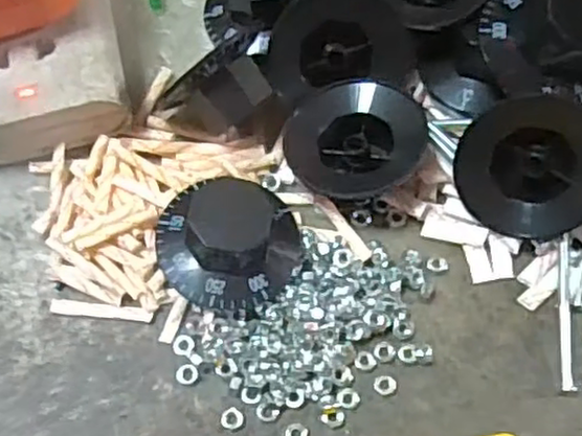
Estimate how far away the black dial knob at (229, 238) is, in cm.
23.6
